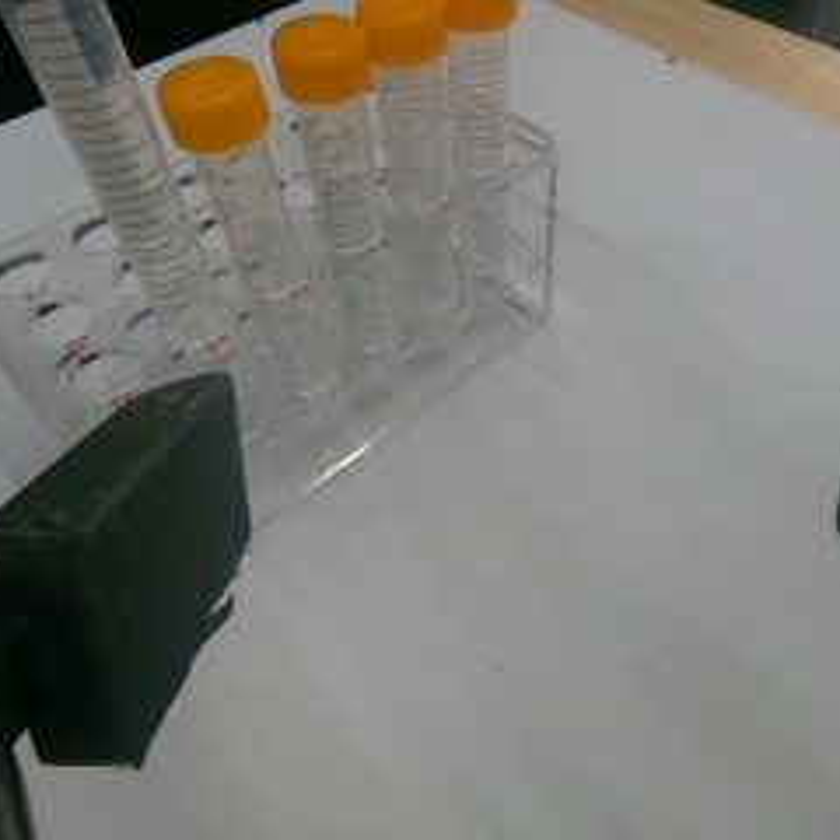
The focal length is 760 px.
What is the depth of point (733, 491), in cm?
22.9
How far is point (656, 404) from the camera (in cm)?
25.1
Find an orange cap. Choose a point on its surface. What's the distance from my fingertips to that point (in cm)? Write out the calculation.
Where the fingertips would meet: pixel (549, 464), depth ≈ 11.2 cm
Orange cap: pixel (323, 61), depth ≈ 15.9 cm
Ahead = object depth − fingertip depth = 15.9 − 11.2 = 4.7 cm
Right of the fingertips ≈ -4.4 cm
Down from the fingertips ≈ -8.2 cm
Straight-line distance = √(ahead² + right² + down²) = √(4.7² + (-4.4)² + (-8.2)²) = 10.4 cm
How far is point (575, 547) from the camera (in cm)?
22.0
